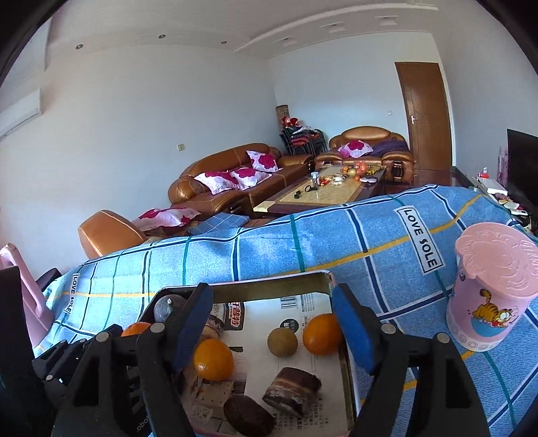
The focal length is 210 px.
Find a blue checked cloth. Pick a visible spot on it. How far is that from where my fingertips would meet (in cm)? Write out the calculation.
Where the fingertips would meet: at (273, 288), depth: about 12.9 cm
Blue checked cloth: at (225, 220), depth: about 143.1 cm
Forward = object depth - fingertip depth = 143.1 - 12.9 = 130.2 cm
Right of the fingertips: about -32.7 cm
Down from the fingertips: about -11.1 cm
Distance = sqrt(forward^2 + right^2 + down^2) = sqrt(130.2^2 + (-32.7)^2 + (-11.1)^2) = 134.7 cm
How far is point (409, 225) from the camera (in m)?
0.219
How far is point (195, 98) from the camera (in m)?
2.427
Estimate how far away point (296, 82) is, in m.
3.484
